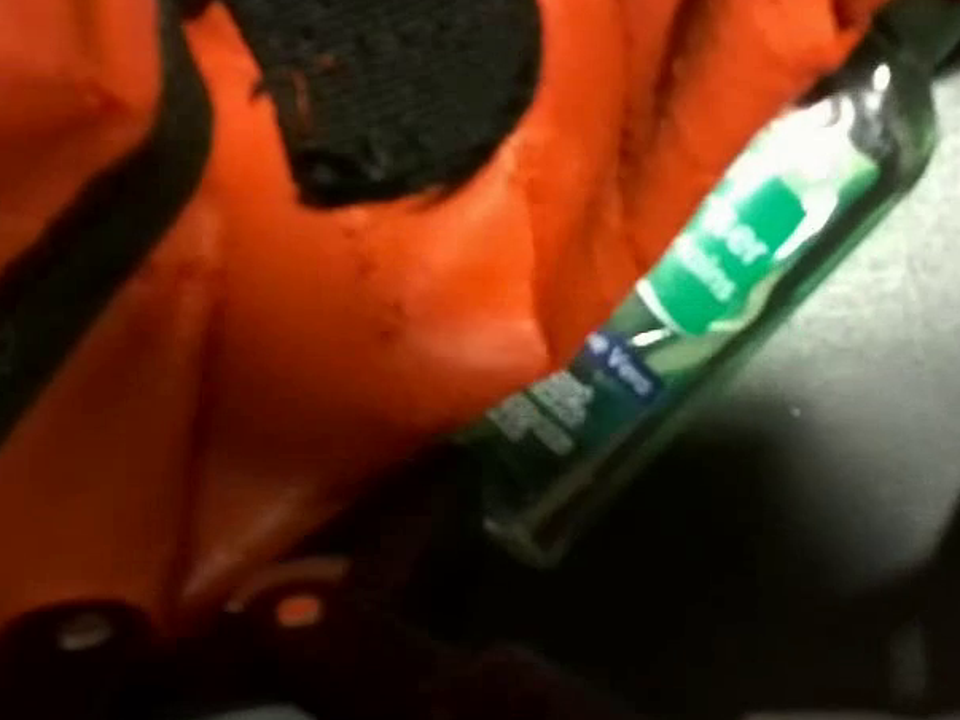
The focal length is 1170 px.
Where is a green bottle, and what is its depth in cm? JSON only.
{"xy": [562, 442], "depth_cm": 15.1}
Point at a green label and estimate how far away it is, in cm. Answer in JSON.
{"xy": [704, 282], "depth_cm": 14.4}
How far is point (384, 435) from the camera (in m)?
0.142
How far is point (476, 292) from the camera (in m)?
0.139
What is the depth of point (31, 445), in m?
0.133
